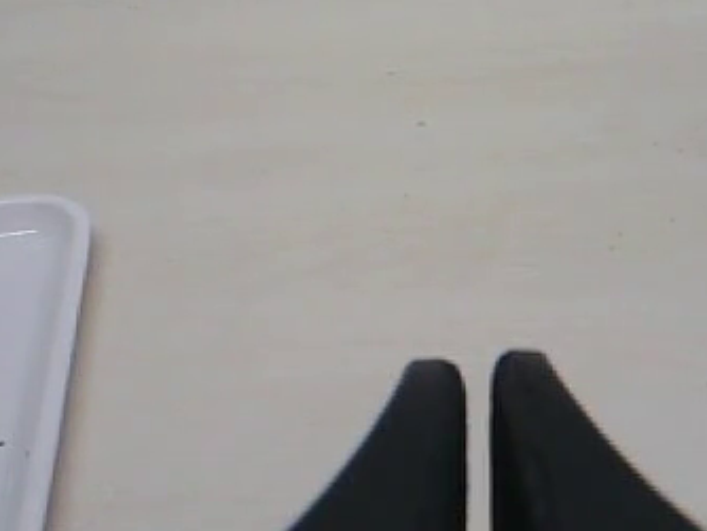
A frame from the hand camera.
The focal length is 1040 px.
The spot at pixel x=405, y=341 — depth?
Answer: 406mm.
The spot at pixel x=204, y=155 — depth?
Answer: 518mm.
The spot at pixel x=629, y=87 — depth?
Answer: 546mm.
The spot at pixel x=39, y=337 — depth?
Answer: 421mm.
